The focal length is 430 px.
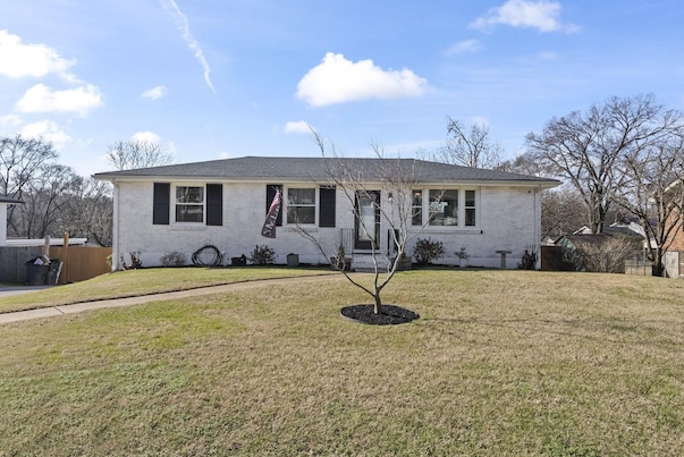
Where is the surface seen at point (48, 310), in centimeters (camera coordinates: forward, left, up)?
(741, 514, -143)

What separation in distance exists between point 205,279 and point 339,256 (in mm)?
3966

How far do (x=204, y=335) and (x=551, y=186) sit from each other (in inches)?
488

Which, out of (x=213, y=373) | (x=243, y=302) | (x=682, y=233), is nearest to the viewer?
(x=213, y=373)

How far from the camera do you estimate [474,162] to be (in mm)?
36314

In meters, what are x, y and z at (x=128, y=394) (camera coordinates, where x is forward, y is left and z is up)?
(4.23, 2.12, -1.65)

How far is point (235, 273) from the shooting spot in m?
11.3

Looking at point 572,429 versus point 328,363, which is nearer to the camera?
point 572,429

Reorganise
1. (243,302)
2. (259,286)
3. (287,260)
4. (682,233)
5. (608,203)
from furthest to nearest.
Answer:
(608,203) → (682,233) → (287,260) → (259,286) → (243,302)

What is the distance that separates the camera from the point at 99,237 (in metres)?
36.8

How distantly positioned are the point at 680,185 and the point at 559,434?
14.8 m

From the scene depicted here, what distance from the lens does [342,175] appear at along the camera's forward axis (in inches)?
449

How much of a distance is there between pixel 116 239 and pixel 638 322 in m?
14.2

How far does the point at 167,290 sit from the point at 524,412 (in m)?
7.27

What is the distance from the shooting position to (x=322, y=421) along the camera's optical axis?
3.79m

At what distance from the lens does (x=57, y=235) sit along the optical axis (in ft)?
135

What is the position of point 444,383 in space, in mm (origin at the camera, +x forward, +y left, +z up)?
(4423, -1060, -1614)

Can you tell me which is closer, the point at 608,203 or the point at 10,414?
the point at 10,414

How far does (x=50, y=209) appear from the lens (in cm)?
4247

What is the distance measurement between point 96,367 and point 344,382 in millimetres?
2810

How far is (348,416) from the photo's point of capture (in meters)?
3.85

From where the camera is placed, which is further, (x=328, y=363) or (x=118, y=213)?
(x=118, y=213)

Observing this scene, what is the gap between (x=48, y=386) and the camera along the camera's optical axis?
4.37m
